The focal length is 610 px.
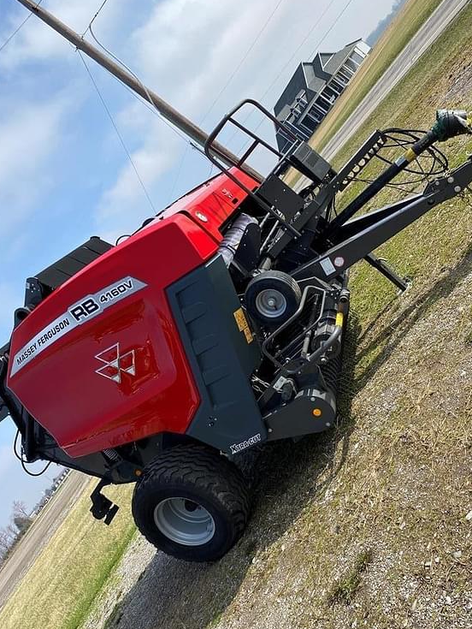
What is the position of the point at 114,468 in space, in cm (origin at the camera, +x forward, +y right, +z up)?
(599, -119, -150)

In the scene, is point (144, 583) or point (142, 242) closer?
point (142, 242)

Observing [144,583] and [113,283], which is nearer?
[113,283]

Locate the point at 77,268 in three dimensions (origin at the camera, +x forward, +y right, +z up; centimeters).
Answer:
(642, -166, 48)

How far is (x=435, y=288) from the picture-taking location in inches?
218

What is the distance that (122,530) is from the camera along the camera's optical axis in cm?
1122

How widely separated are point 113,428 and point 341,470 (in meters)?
2.11

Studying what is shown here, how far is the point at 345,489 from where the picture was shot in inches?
173

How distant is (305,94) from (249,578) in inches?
2195

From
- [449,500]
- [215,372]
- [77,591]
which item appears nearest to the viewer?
[449,500]

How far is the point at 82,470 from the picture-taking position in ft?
20.2

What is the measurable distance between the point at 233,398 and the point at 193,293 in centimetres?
92

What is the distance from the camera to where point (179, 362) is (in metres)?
5.08

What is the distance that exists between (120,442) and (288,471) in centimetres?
155

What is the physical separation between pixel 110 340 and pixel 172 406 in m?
0.78

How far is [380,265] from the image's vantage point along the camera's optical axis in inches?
243

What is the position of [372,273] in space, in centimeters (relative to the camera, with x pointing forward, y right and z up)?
(771, 172, 52)

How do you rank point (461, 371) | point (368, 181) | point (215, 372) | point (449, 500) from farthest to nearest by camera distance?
point (368, 181) → point (215, 372) → point (461, 371) → point (449, 500)

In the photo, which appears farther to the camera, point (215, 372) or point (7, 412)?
point (7, 412)

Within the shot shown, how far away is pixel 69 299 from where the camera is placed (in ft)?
17.4

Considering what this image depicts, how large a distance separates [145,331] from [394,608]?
2850 millimetres

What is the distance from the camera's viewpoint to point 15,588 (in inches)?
805

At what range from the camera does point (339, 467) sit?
4696 millimetres
